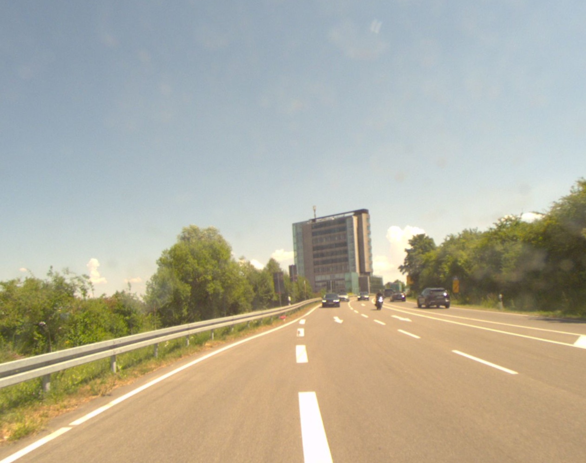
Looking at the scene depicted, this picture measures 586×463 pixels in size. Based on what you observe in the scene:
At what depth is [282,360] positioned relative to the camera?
33.5 ft

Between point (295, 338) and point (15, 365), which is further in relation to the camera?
point (15, 365)

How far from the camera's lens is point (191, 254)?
43069 millimetres

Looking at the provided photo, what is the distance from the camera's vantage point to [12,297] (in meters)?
20.6

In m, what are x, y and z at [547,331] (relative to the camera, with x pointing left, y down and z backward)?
(-9.28, 3.62, -14.68)

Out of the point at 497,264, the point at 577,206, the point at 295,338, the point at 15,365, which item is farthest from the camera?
the point at 497,264

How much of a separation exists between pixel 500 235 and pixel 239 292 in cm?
3086

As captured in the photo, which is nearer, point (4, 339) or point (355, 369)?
point (355, 369)

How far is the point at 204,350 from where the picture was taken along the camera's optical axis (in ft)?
40.9

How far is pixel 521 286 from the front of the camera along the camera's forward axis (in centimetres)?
3214

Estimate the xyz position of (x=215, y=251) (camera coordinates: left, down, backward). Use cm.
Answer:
(764, 228, -4319)

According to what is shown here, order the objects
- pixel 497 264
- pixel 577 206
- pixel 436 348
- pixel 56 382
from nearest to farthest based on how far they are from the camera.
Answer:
pixel 56 382, pixel 436 348, pixel 577 206, pixel 497 264

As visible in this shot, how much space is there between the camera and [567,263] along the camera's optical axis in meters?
26.1

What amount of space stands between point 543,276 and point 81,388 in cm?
3020

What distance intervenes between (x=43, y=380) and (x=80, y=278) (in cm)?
1727

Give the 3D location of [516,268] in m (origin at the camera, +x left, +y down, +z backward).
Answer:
(-17.66, 2.99, -32.55)

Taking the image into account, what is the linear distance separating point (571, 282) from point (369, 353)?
2118 cm

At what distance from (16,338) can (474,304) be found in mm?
30935

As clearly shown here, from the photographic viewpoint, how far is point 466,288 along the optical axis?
153ft

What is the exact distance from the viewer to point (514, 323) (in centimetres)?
1811

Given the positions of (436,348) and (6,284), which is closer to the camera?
(436,348)

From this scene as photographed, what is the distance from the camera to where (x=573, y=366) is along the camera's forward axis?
8.20 metres

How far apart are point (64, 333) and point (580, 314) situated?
2822cm
